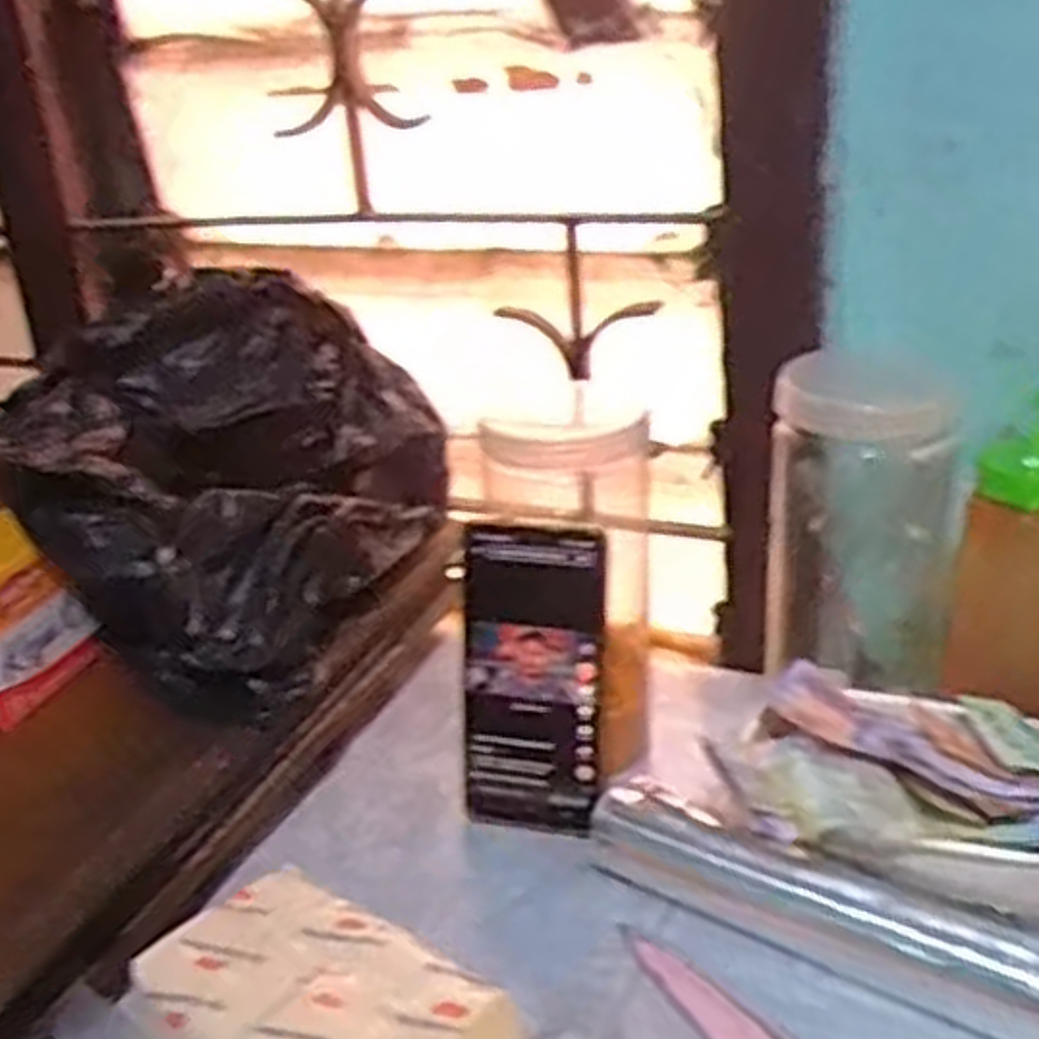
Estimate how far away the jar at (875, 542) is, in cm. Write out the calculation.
Edge pixels: (871, 356), (858, 687)
True size across the line of sight ≈ 18.2 cm
Size in the image = √((871 − 858)² + (687 − 356)²) = 331 px
Focal length ≈ 1260 px
Distance = focal length × true size / size in the image = 1260 × 18.2 / 331 = 69.3 cm
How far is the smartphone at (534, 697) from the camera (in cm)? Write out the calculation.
Edge pixels: (534, 526), (534, 827)
True size across the line of sight ≈ 15.8 cm
Size in the image = 827 − 526 = 301 px
Distance = focal length × true size / size in the image = 1260 × 15.8 / 301 = 66.1 cm
